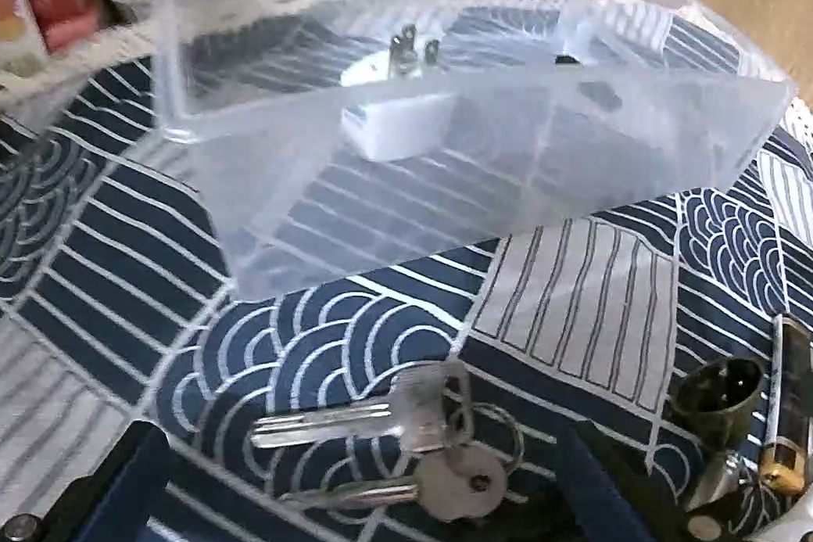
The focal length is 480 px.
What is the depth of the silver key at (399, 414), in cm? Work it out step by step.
True size ≈ 5.3 cm
Edge pixels: (283, 446), (470, 395)
Apparent size = sqrt((470 - 283)^2 + (446 - 395)^2) = 194 px
Distance from the camera = focal length * true size / apparent size = 480 * 5.3 / 194 = 13.1 cm
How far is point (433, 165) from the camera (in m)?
0.117
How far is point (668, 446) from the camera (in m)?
0.125
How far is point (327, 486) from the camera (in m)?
0.117
